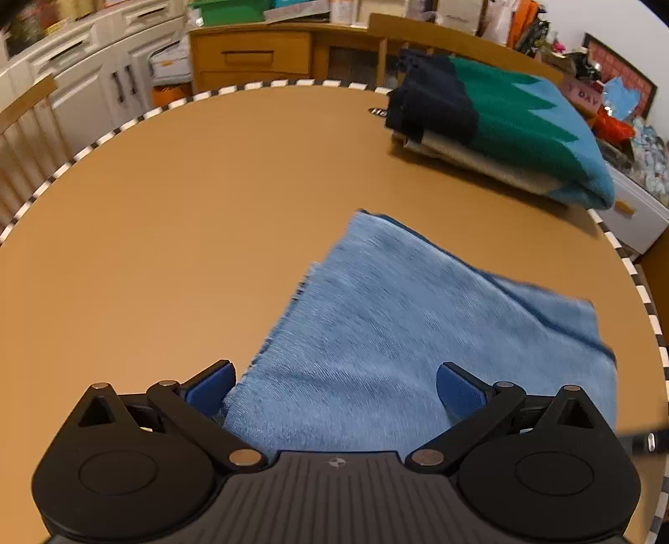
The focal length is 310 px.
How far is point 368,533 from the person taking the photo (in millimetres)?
40

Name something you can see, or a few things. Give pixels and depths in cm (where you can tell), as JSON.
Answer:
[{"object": "wooden desk", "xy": [250, 55], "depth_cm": 68.4}, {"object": "round brown table", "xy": [167, 209]}, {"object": "light blue folded garment", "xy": [397, 334]}]

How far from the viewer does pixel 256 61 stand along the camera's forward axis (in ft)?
2.302

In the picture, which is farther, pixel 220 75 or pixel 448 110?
pixel 220 75

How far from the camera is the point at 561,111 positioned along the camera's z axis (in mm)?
264

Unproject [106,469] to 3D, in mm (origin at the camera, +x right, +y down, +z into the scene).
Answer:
(-50, 38, 44)

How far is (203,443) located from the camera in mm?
64

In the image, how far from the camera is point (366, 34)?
588 mm

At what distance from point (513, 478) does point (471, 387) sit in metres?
0.060

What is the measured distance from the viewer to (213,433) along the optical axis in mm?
69

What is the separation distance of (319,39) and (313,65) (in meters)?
0.086

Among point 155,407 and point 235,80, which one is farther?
point 235,80

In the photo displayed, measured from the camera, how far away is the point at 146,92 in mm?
807

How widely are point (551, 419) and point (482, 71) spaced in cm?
41.6

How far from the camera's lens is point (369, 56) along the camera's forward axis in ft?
2.181

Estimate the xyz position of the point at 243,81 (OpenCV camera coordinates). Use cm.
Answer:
(-29.4, -62.7, 76.1)

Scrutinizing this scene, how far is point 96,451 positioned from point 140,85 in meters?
1.294

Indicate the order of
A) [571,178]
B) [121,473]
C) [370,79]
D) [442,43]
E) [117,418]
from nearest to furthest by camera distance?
[121,473] → [117,418] → [571,178] → [442,43] → [370,79]
